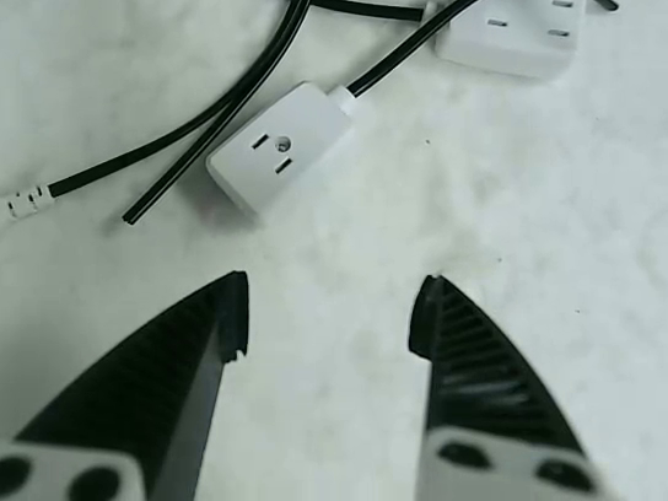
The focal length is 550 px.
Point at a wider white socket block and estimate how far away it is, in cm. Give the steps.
Position in the image: (515, 28)
Endpoints: (457, 16), (577, 36)
Apparent size = sqrt((577 - 457)^2 + (36 - 16)^2) = 122 px
True size ≈ 4.2 cm
Depth = focal length * true size / apparent size = 550 * 4.2 / 122 = 18.9 cm
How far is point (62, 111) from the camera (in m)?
0.210
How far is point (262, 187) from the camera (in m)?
0.183
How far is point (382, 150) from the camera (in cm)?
21.0
